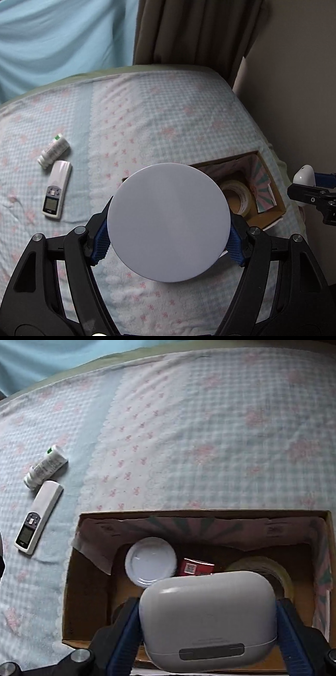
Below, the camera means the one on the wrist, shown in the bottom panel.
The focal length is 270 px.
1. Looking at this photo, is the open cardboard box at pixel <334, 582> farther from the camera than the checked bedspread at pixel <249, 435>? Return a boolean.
false
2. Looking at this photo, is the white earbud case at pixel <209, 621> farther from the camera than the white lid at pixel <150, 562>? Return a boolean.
false
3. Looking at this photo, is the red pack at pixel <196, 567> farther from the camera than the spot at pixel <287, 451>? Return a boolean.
false
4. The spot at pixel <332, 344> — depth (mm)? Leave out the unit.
530
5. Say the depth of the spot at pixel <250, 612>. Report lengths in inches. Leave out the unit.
3.6
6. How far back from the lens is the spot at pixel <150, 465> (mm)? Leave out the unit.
475
